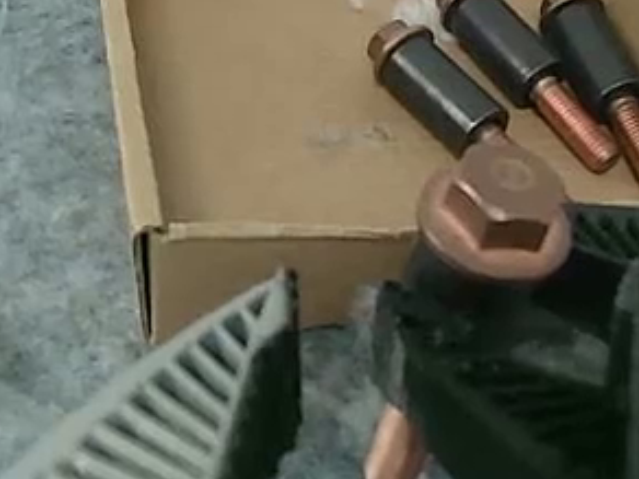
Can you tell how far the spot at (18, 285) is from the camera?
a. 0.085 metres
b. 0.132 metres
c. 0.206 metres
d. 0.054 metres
c. 0.206 metres
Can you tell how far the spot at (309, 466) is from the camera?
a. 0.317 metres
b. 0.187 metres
b. 0.187 metres
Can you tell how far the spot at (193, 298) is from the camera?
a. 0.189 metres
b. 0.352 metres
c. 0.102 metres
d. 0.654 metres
a. 0.189 metres
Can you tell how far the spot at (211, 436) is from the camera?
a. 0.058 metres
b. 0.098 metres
b. 0.098 metres
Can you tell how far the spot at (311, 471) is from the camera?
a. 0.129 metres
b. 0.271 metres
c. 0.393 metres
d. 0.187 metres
d. 0.187 metres
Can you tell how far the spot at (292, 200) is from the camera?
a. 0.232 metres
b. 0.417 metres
a. 0.232 metres
